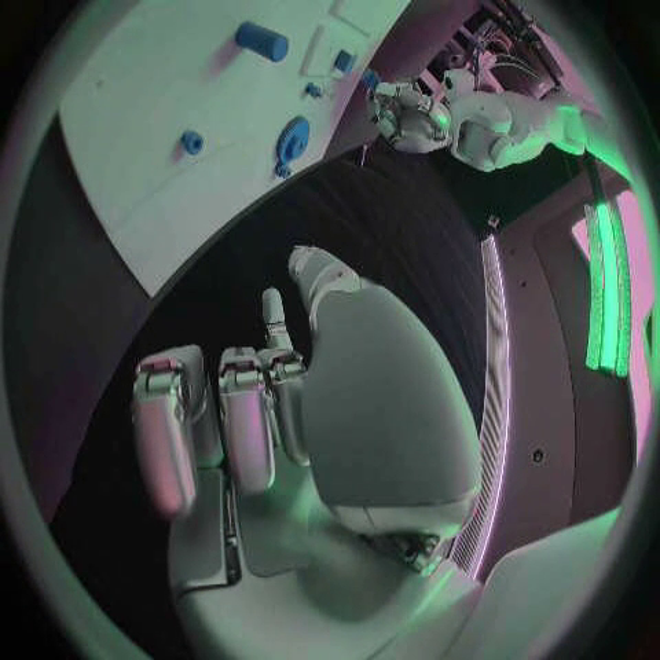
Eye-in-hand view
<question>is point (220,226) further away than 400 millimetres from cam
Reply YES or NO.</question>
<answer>NO</answer>
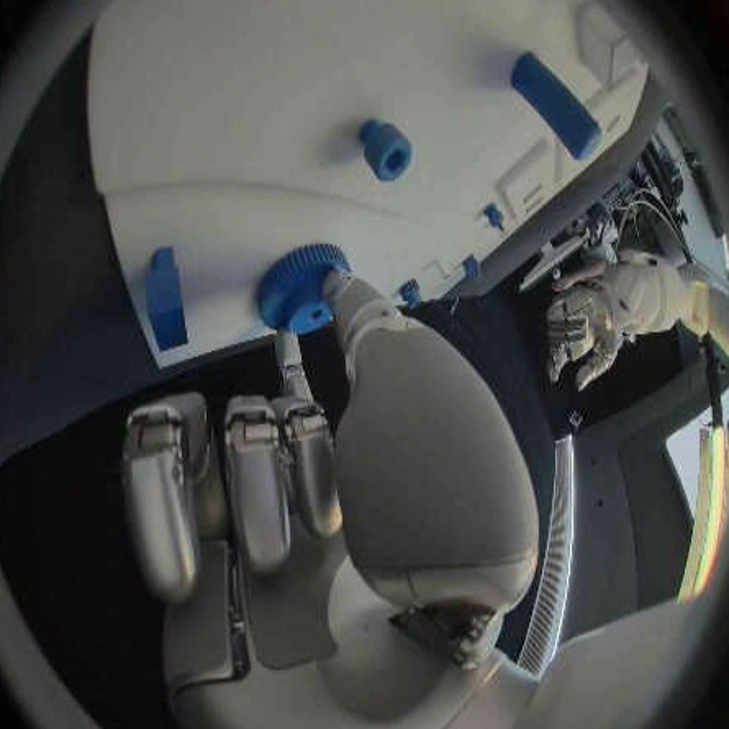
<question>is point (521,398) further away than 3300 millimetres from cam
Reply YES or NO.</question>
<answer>NO</answer>
